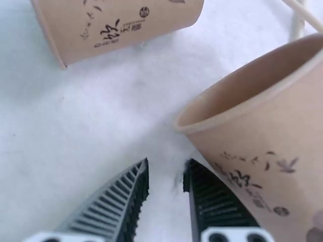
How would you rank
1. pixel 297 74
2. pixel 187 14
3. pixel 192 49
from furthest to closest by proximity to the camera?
1. pixel 192 49
2. pixel 187 14
3. pixel 297 74

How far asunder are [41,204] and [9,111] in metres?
0.06

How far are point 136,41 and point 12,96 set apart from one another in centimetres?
8.9

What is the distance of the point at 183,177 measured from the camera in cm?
14.1

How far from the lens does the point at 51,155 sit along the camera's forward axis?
142 millimetres

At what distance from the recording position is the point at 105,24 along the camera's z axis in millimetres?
112

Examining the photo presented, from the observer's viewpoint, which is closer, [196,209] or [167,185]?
[196,209]

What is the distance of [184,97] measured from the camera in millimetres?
156

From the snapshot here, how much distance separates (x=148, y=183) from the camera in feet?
0.43

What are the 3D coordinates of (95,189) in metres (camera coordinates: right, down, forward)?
(-0.040, 0.042, 0.139)

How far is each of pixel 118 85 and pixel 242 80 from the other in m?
0.08

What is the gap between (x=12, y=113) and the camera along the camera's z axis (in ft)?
0.48

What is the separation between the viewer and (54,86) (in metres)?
0.15

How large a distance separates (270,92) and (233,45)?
0.11 metres

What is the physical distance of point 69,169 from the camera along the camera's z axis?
0.462 ft

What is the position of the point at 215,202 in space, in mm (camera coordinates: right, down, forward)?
(23, 34, 96)

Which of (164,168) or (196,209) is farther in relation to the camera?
(164,168)

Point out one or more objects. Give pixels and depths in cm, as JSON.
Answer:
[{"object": "chopstick", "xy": [302, 15], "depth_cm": 17.6}]
